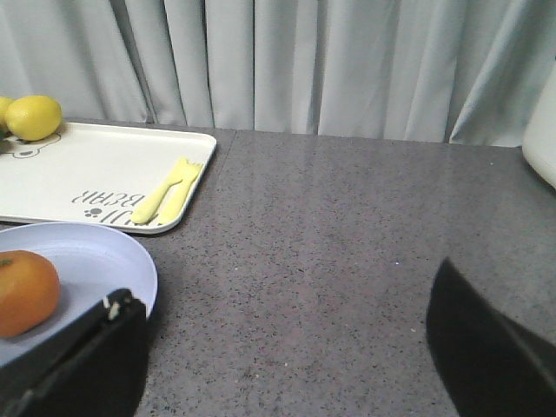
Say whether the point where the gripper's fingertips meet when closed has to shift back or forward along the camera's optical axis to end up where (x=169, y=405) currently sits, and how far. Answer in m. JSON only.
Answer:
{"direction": "forward", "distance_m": 0.203}

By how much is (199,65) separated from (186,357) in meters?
0.497

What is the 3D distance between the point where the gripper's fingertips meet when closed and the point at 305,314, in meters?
0.293

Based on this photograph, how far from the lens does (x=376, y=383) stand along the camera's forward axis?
0.342 meters

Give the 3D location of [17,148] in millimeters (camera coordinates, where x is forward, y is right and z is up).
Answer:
(648, -387, 76)

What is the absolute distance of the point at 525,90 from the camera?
2.313ft

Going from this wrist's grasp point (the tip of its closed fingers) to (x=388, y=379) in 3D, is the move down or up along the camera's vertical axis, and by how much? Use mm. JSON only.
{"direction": "down", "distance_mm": 113}

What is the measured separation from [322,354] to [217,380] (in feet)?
0.293

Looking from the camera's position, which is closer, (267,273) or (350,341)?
(350,341)

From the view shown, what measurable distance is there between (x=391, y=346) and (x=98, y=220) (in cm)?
35.0

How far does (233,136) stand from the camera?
72.7cm

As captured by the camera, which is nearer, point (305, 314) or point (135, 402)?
point (135, 402)

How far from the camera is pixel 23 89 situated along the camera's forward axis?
29.78 inches

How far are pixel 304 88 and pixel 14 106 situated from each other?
17.43 inches

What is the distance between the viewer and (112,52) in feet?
2.283

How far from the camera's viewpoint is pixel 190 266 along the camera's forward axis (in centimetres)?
44.8

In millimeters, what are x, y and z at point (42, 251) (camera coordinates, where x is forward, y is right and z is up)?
(445, -240, -55)

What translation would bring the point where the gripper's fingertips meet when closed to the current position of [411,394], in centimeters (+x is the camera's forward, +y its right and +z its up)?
(21.8, 10.3, -12.0)

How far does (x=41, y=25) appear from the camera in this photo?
686 millimetres

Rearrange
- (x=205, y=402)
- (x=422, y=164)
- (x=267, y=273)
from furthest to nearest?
(x=422, y=164)
(x=267, y=273)
(x=205, y=402)

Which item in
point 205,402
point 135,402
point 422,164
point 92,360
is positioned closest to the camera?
point 92,360

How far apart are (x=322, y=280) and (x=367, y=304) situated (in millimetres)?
51

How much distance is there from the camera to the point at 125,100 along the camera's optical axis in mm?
749

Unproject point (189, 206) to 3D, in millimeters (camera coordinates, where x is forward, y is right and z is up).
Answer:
(544, -109, -10)

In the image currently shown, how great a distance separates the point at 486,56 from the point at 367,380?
0.551 metres

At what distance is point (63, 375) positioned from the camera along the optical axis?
7.7cm

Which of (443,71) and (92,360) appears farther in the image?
(443,71)
